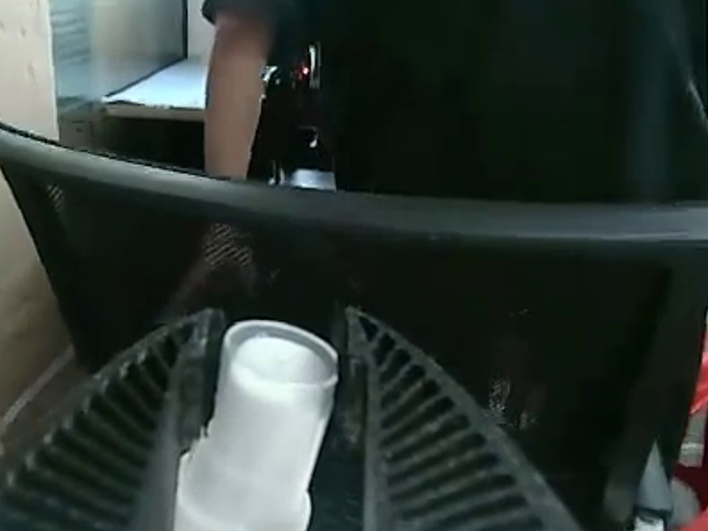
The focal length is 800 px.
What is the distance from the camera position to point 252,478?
135mm

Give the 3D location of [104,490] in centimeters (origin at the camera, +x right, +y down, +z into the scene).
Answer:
(-2.9, 2.6, 9.2)

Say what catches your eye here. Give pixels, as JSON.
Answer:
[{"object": "black mesh chair", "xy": [433, 258]}]

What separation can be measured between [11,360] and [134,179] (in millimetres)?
1100

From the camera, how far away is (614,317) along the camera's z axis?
0.50m

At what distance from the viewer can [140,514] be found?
9.2 cm

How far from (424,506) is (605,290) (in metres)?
0.41

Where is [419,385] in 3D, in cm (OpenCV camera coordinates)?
(0.9, 1.7, 11.6)

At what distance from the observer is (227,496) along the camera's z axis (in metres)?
0.14

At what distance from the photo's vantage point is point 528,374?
54.0cm

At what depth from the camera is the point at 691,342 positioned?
20.35 inches

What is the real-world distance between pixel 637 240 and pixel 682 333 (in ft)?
0.29

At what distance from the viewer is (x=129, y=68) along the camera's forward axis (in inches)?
74.74

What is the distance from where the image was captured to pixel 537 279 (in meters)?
0.48
